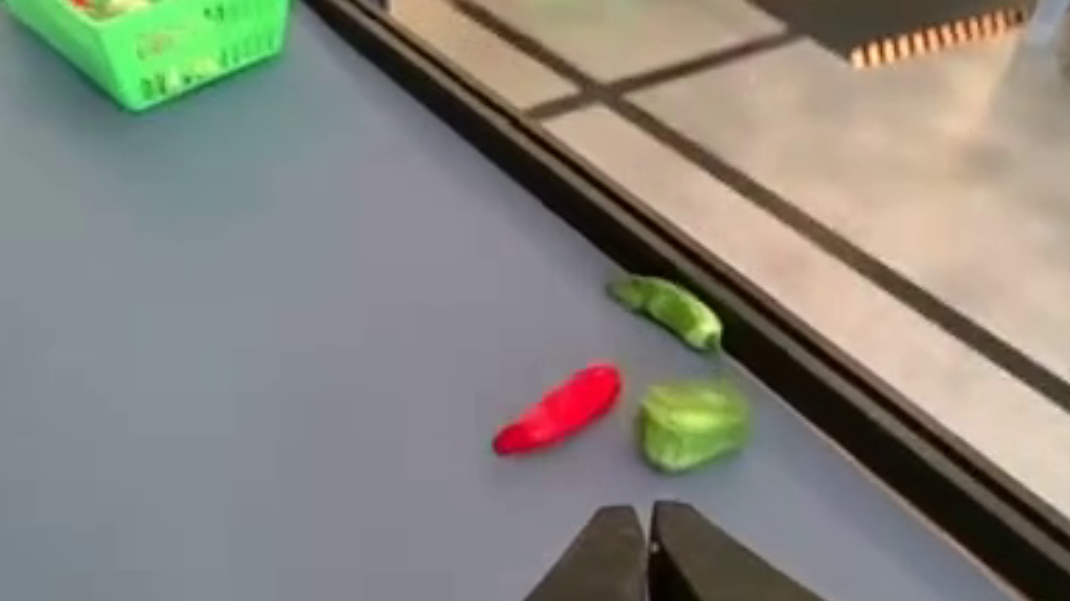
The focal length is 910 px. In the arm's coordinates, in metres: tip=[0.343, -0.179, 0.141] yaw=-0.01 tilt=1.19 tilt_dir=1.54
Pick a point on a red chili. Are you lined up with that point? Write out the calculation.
Red chili: pixel (560, 415)
Spot straight below the gripper: below the image
Error right in the image ≈ 0.004 m
Error up in the image ≈ 0.158 m
Image right, in the arm's axes = (cos(yaw), sin(yaw)) = (cos(-0.01), sin(-0.01)) = (1.000, -0.010)
Image up, in the arm's axes = (-sin(yaw), cos(yaw)) = (0.010, 1.000)
Move = error right × image right + error up × image up = 0.004 × (1.000, -0.010) + 0.158 × (0.010, 1.000) = (0.006, 0.158) m
New position = tip + move = (0.343, -0.179) + (0.006, 0.158) = (0.349, -0.021) m
Distance to move = √(0.006² + 0.158²) = 0.158 m
Lined up (within 0.02 m)? 0.158 ≥ 0.02, so no
